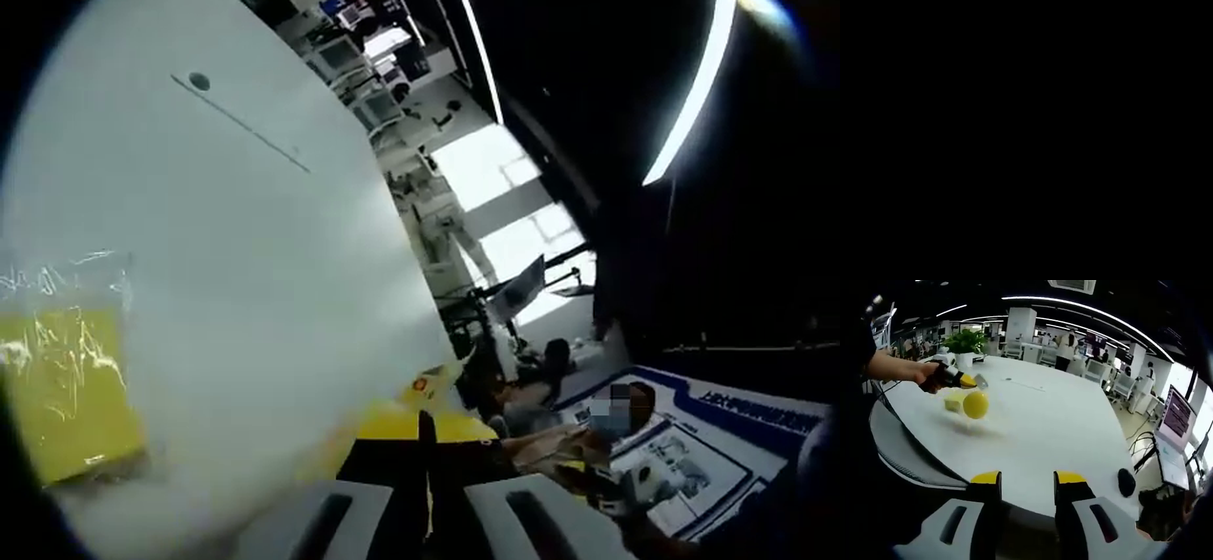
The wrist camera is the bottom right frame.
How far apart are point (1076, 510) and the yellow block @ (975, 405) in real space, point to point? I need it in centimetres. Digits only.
32.2
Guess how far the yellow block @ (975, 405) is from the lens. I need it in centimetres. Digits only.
31.2
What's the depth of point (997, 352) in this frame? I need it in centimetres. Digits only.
460.9
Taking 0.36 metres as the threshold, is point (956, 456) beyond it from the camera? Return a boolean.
false
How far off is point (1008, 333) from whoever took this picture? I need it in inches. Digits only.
178.8
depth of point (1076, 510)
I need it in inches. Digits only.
2.0
